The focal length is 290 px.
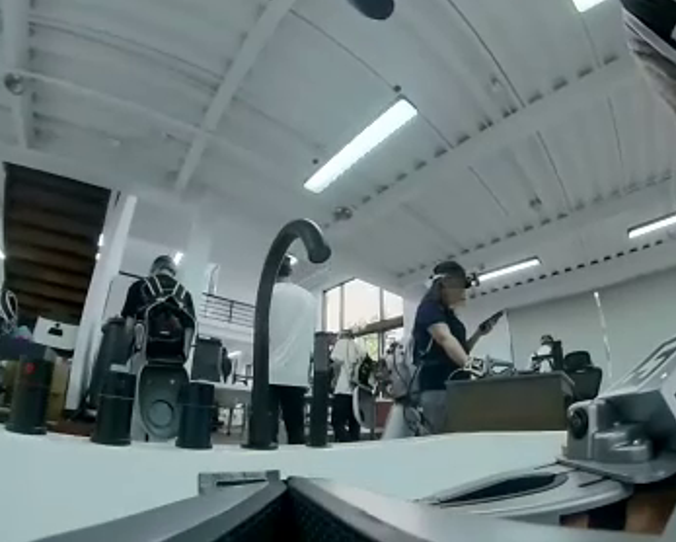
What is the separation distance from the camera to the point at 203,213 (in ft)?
9.889

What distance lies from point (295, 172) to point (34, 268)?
352.1 cm

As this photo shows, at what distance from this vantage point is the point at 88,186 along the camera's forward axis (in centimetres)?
256.7

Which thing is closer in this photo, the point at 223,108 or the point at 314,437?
the point at 314,437

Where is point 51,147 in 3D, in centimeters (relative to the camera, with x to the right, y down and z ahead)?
(-268.0, -137.1, 203.7)

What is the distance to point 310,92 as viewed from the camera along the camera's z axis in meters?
2.202

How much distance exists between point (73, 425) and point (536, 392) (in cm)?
303.8

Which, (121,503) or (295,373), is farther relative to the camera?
(295,373)

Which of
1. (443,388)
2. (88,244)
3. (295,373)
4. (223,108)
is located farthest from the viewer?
(88,244)

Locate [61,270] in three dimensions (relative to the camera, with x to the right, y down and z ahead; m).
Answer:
(-3.559, -0.177, 2.870)

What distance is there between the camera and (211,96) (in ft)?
6.979

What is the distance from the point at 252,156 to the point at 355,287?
13.144ft

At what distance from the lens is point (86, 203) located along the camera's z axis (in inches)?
105.58

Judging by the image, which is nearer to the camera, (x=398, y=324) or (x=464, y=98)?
(x=464, y=98)

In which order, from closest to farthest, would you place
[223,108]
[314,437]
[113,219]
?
[314,437], [223,108], [113,219]

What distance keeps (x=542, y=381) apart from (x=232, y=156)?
293.3 cm

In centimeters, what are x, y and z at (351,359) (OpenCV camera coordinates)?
(15.1, 88.7, 287.4)

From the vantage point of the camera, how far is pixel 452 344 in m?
1.356

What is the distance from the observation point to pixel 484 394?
105.3 cm

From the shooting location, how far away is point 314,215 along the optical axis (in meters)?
3.643

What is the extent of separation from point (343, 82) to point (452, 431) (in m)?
2.374

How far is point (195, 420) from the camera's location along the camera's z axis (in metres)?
0.290

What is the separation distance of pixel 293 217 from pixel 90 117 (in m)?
2.428
